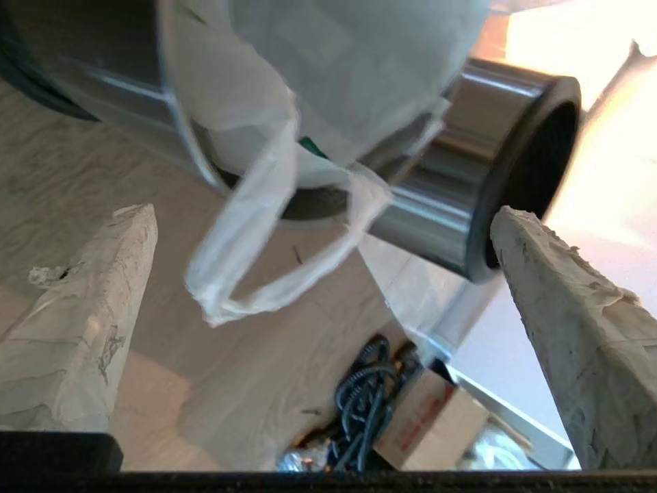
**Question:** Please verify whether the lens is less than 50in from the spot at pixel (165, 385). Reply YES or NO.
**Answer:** YES

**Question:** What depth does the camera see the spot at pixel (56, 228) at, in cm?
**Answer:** 43.4cm or so.

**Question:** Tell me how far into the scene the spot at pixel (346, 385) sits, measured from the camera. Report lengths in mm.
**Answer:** I'd estimate 1078mm.

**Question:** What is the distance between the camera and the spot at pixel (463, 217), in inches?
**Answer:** Close to 15.2in.

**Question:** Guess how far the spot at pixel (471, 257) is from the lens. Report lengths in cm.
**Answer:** Close to 40.9cm.

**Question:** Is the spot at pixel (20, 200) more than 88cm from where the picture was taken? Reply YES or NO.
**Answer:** NO

